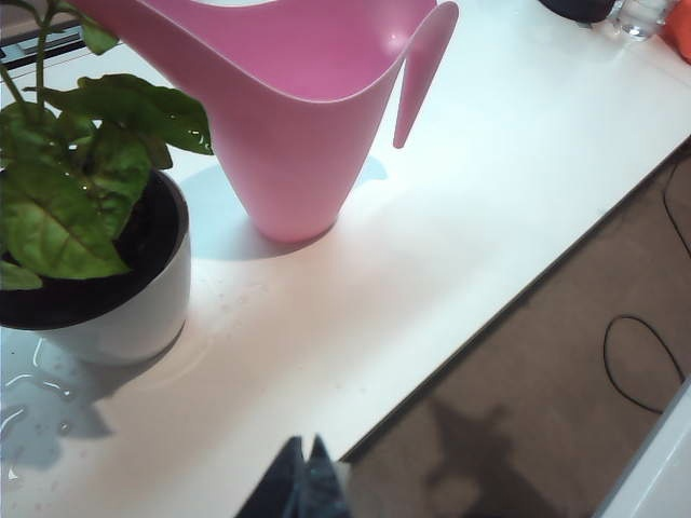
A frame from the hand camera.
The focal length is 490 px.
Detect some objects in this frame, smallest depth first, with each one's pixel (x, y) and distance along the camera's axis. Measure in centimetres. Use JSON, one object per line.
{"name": "green leafy plant", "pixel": [76, 164], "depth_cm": 23.1}
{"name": "white plant pot", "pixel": [134, 318], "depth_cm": 31.2}
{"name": "black round object", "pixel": [158, 226], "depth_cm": 31.8}
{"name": "pink watering can", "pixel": [265, 220], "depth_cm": 44.1}

